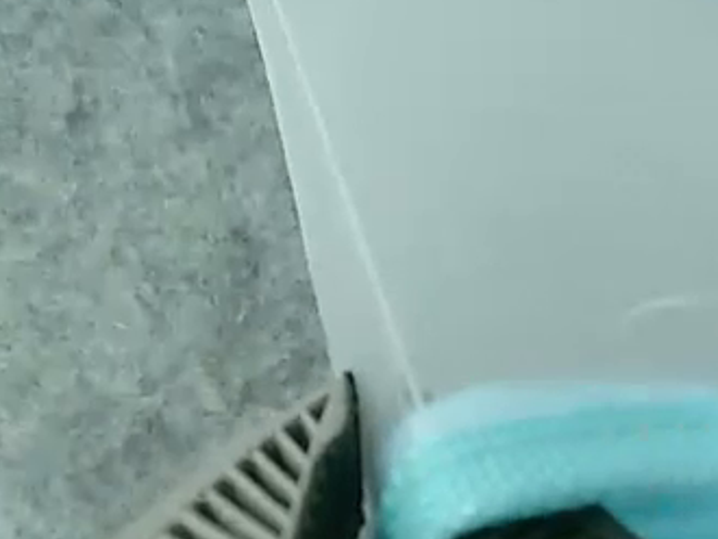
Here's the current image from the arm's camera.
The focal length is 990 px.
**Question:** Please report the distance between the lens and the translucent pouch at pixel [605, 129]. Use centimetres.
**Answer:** 19.8 cm

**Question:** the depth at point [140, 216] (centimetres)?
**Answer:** 19.4 cm

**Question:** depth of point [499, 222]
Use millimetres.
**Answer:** 181 mm

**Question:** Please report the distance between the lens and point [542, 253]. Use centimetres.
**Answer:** 17.7 cm

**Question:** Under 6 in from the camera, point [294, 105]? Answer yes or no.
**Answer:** no

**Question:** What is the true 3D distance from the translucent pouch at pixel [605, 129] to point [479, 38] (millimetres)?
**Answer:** 35 mm

